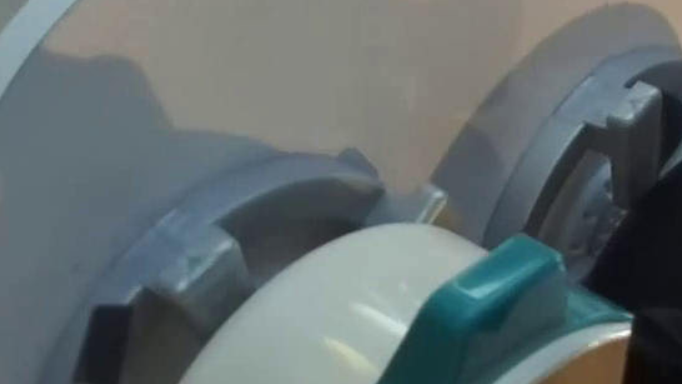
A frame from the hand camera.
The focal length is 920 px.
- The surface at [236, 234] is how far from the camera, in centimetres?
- 20.5 centimetres
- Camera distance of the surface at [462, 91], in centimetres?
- 26.8 centimetres
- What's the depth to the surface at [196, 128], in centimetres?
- 19.8 centimetres
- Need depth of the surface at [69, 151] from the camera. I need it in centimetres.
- 17.5 centimetres
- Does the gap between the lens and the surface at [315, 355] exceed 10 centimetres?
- yes
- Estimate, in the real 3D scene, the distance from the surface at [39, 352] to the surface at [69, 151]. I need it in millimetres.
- 46 millimetres
